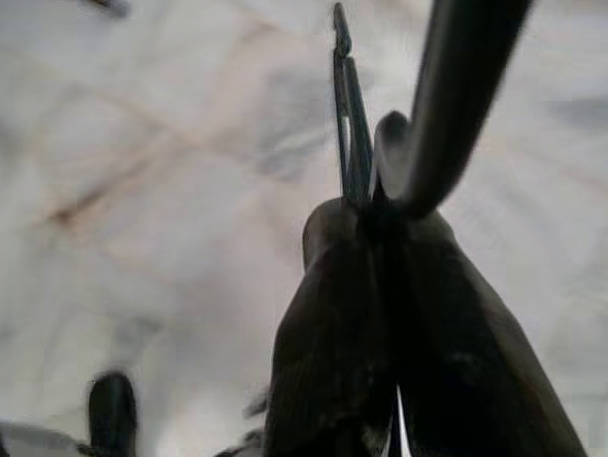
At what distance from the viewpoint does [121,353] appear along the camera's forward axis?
662 millimetres

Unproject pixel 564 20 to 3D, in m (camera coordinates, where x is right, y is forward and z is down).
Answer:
(0.494, 0.782, -0.395)

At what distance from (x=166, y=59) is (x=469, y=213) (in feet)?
1.98

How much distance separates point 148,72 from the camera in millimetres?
772

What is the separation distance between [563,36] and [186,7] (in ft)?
2.34

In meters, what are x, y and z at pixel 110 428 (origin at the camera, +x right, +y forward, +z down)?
(-0.276, 0.597, 0.286)

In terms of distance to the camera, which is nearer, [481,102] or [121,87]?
[481,102]

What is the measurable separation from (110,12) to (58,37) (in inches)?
4.43

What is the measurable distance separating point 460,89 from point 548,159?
79.0 centimetres

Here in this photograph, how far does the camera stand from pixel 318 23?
0.74m

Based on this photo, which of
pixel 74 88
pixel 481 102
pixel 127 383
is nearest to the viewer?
pixel 481 102

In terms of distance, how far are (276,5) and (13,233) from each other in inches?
24.46

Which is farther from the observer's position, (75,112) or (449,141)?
(75,112)

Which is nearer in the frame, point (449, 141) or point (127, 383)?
point (449, 141)

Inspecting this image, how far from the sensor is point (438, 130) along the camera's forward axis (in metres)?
0.06

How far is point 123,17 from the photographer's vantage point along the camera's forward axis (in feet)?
2.61

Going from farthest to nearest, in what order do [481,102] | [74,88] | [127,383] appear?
[74,88] > [127,383] > [481,102]

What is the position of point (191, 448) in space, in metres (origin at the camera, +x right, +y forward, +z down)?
(-0.170, 0.627, 0.331)

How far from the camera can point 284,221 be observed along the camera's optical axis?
672mm

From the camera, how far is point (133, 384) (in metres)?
0.65

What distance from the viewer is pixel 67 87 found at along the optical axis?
30.99 inches

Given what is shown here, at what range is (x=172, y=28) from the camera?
0.78 metres

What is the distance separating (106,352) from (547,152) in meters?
0.82
